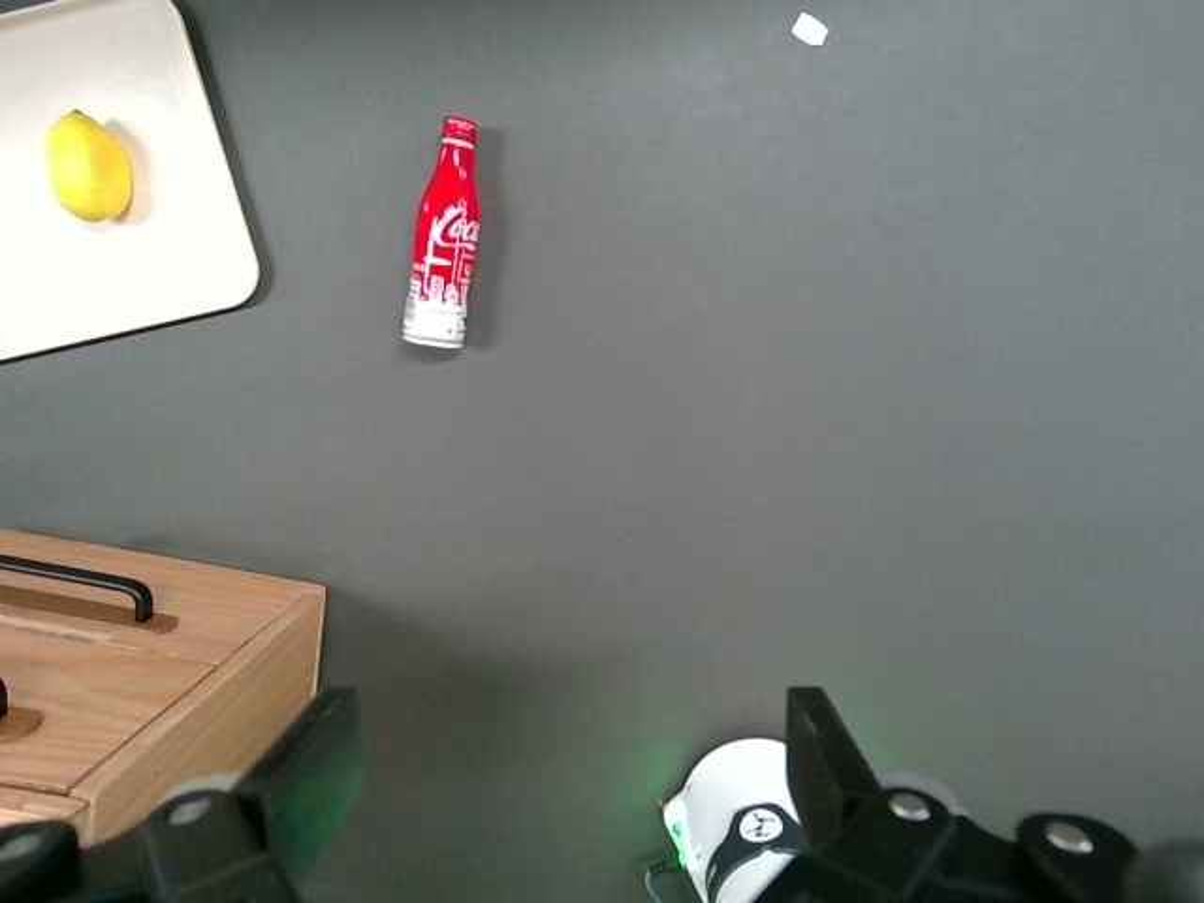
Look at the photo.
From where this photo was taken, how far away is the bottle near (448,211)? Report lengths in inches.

roughly 23.4 in

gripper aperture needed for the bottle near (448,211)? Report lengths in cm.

roughly 4.9 cm

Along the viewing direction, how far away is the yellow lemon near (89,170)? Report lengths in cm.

roughly 57.6 cm

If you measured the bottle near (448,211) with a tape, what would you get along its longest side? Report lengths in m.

roughly 0.187 m

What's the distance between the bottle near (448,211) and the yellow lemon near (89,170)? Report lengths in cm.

roughly 28.7 cm

